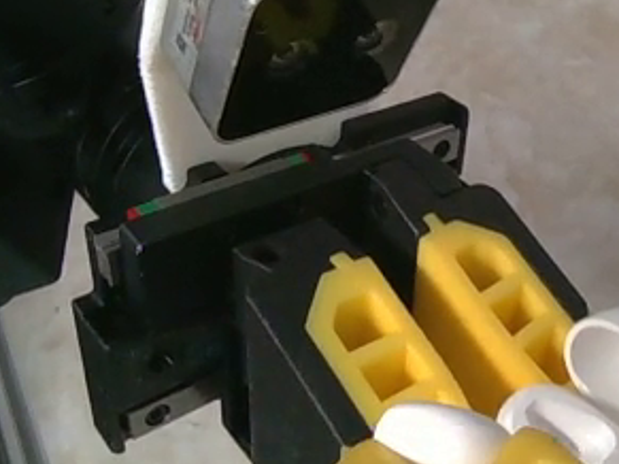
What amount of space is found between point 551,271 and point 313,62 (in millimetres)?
67

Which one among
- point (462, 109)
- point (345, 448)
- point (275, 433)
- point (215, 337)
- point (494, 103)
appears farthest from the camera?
point (494, 103)

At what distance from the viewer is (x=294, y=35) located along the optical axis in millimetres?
135

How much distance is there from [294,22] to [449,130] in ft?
0.276

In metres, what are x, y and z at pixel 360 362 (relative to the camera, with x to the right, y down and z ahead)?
(0.009, 0.023, 0.150)

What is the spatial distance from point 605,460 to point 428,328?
53 millimetres

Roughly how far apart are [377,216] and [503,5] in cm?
45.7

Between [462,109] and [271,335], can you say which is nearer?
[271,335]

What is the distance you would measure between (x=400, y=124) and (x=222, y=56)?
7.5 cm

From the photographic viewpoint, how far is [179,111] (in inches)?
6.71

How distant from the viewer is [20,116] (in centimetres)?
21.4

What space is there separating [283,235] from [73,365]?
38.5cm

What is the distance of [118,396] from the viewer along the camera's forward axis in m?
0.185

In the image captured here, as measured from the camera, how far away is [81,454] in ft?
1.595

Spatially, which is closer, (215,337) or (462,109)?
(215,337)

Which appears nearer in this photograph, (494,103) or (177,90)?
(177,90)

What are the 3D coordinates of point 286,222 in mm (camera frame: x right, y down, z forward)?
(-4, -2, 178)

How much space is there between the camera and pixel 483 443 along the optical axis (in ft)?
0.281

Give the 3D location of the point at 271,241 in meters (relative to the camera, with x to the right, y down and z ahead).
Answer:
(-0.007, 0.002, 0.166)

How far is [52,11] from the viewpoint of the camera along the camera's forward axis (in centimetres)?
20.8

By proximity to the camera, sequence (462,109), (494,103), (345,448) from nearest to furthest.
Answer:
(345,448) → (462,109) → (494,103)

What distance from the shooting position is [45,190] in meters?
0.263

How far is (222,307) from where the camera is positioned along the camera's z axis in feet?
0.598
